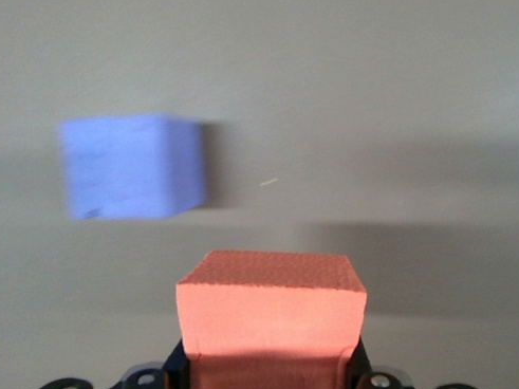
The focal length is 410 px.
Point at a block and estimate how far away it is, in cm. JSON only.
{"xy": [132, 167], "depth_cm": 22.7}
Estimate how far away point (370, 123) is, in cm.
26.9
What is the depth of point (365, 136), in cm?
27.0
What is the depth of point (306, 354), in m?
0.132
